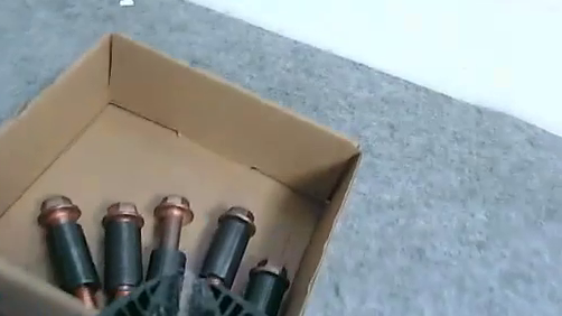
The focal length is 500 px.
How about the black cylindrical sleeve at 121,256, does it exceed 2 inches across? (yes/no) No.
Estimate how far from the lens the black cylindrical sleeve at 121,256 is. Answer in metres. 0.237 metres.
